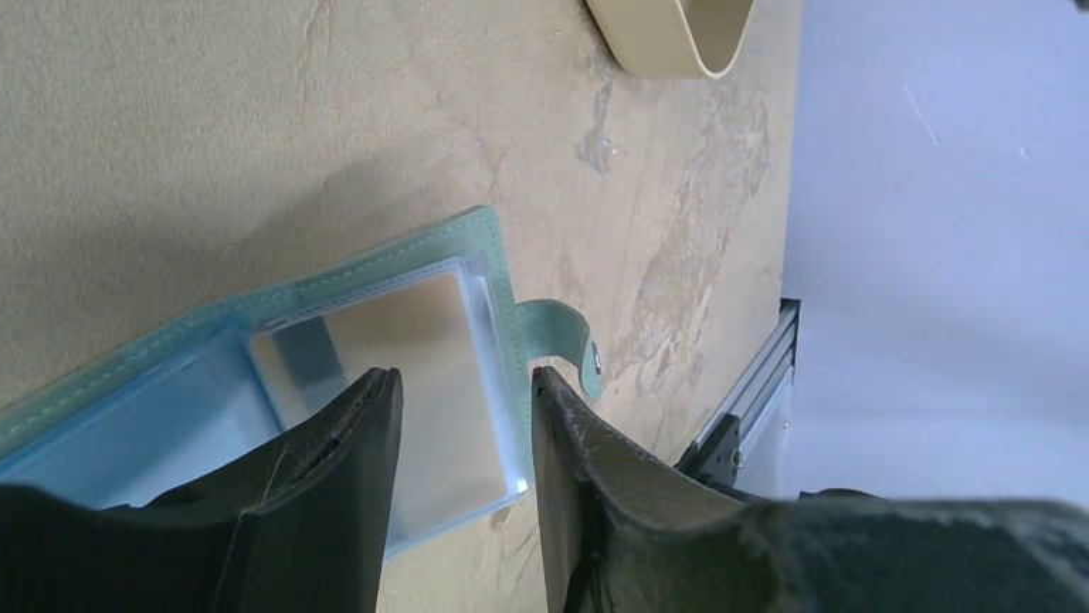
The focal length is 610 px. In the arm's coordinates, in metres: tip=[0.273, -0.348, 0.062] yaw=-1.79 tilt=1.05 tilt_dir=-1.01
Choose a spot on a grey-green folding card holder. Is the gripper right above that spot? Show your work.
Grey-green folding card holder: pixel (155, 415)
Where the gripper would land: (401, 363)
Error right in the picture ≈ -0.052 m
Error up in the picture ≈ -0.006 m
Picture right, in the arm's axes = (cos(yaw), sin(yaw)) = (cos(-1.79), sin(-1.79)) = (-0.217, -0.976)
Picture up, in the arm's axes = (-sin(yaw), cos(yaw)) = (0.976, -0.217)
Move = error right × picture right + error up × picture up = -0.052 × (-0.217, -0.976) + (-0.006) × (0.976, -0.217) = (0.005, 0.052) m
Goal = tip + move = (0.273, -0.348) + (0.005, 0.052) = (0.278, -0.296) m
Length of the move = √(0.005² + 0.052²) = 0.052 m
Lined up (within 0.02 m)? 0.052 ≥ 0.02, so no
